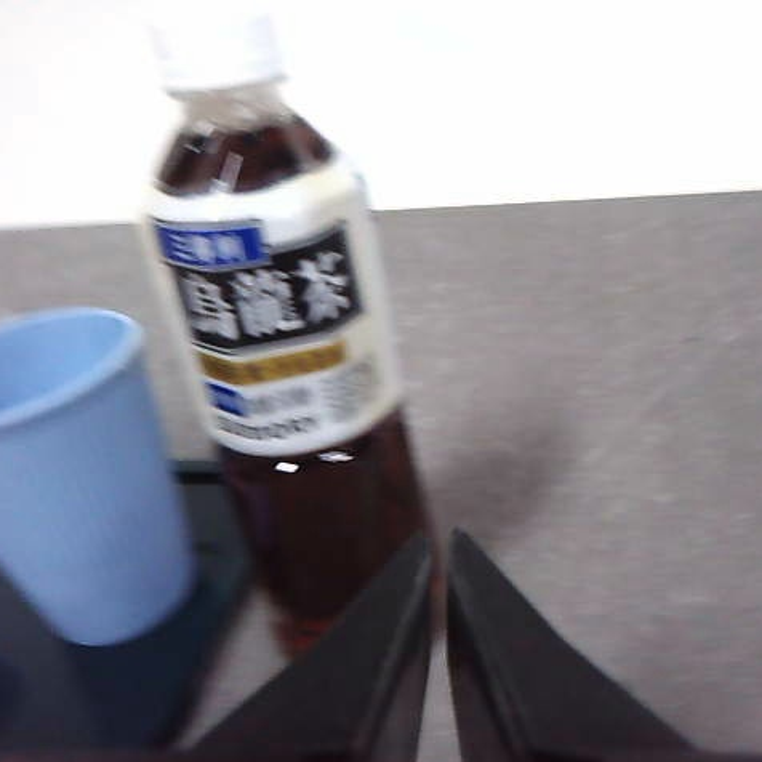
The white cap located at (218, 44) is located 134mm from the end effector's fingertips.
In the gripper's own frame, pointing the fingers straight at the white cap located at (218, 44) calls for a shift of 53mm left and 85mm up.
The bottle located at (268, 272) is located 94mm from the end effector's fingertips.
